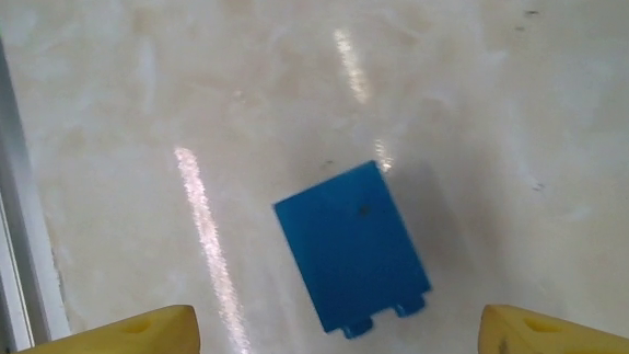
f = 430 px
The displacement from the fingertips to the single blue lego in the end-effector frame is 3 mm to the right, 1 mm up and 26 mm forward.
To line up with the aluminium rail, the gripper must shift left.
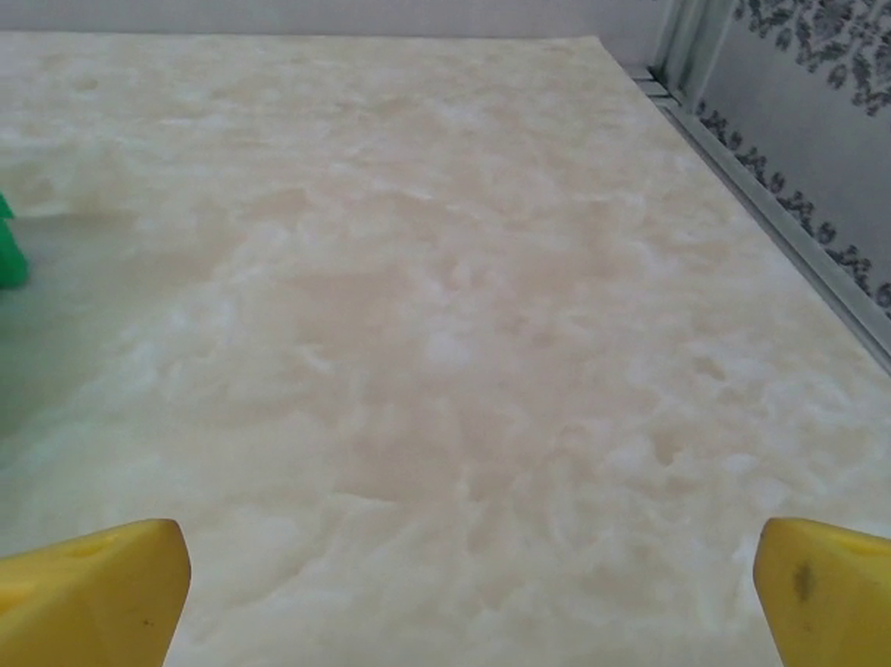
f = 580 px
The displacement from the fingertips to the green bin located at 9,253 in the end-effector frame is 180 mm to the left, 3 mm up and 146 mm forward.
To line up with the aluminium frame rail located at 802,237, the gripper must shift right.
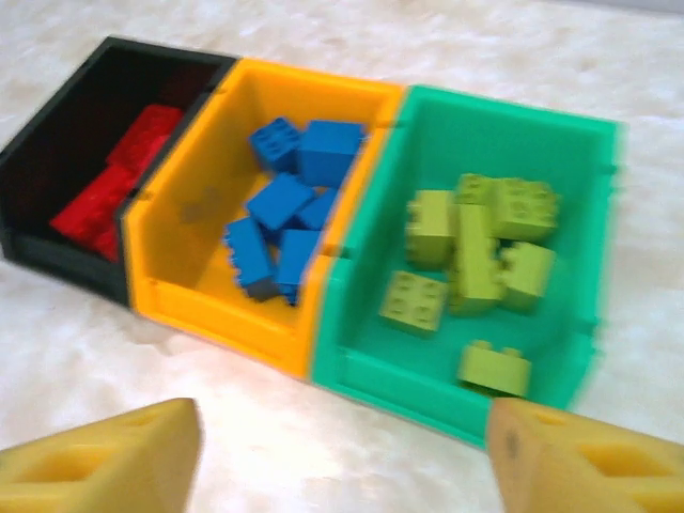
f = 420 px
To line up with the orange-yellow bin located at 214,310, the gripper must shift left.
